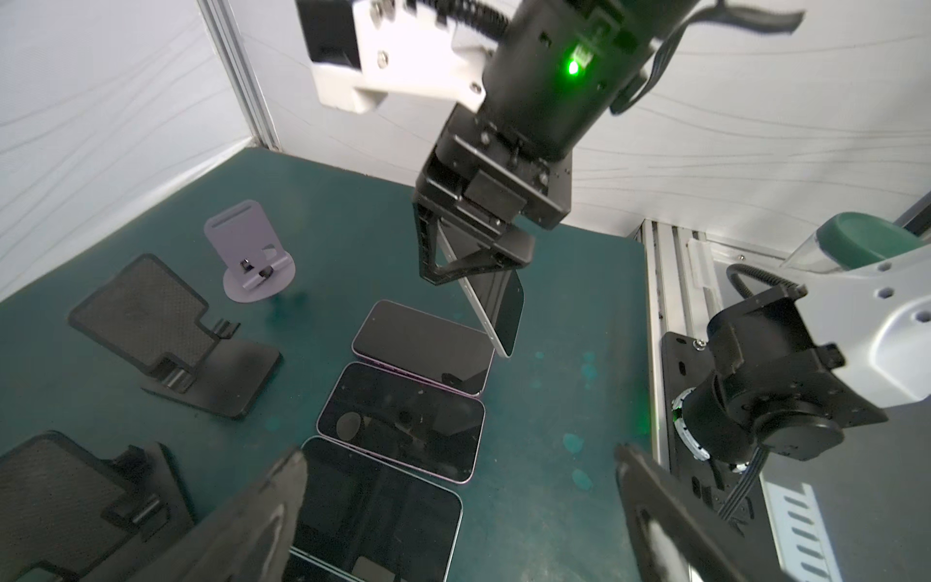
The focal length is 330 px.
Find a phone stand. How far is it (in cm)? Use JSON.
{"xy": [240, 233], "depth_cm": 34.6}
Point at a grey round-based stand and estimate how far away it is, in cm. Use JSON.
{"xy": [273, 285], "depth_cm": 40.4}
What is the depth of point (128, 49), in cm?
44.0
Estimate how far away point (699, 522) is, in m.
0.065
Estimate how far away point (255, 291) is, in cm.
39.7
